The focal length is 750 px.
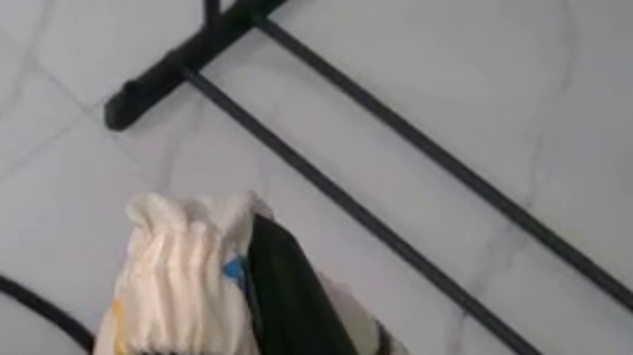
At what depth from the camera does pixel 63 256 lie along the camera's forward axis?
948mm

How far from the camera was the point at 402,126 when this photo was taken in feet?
3.603

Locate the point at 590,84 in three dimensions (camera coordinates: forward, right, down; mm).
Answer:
(1182, 379, -127)

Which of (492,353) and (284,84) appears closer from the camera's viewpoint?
(492,353)

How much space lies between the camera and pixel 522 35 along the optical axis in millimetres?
1215

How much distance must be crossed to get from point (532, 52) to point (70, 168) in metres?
0.695

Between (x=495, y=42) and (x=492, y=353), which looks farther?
(x=495, y=42)

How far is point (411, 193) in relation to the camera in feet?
3.469

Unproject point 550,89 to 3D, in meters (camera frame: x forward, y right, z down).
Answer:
(1.171, 0.323, -0.121)

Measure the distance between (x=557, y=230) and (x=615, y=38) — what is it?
0.344 metres

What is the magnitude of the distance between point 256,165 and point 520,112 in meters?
0.383

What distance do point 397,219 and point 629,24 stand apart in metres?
0.491

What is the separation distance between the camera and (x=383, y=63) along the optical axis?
1166 mm

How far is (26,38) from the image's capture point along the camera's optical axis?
1120 mm

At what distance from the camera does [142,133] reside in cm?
105.6

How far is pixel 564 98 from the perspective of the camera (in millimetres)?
1166

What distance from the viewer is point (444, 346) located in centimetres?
95.2

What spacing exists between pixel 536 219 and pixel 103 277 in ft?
1.887

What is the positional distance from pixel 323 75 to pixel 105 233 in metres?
0.396

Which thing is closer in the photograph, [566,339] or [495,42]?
[566,339]

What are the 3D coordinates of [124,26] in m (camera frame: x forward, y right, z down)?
(1.150, -0.299, -0.234)
